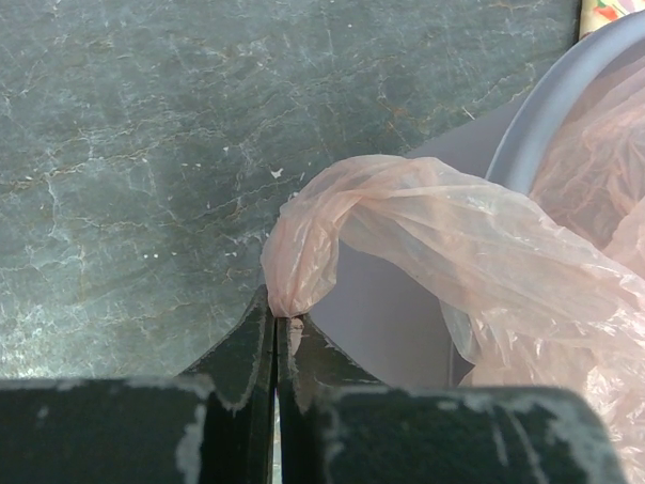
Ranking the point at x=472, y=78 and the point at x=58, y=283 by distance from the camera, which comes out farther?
the point at x=472, y=78
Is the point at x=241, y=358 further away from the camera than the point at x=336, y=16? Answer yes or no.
no
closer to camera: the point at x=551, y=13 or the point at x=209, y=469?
the point at x=209, y=469
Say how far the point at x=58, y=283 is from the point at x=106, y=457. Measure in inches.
12.9 inches
